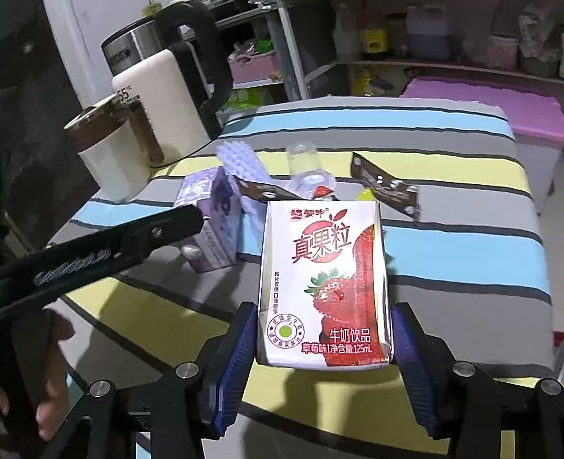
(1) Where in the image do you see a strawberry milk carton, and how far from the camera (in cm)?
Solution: (325, 283), 12.0 centimetres
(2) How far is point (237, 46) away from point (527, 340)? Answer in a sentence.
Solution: The 3D distance between point (237, 46) and point (527, 340) comes to 125.8 centimetres.
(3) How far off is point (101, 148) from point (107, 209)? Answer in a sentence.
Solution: A string stretched from point (107, 209) to point (101, 148) would measure 9.6 centimetres.
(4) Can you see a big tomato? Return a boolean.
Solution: false
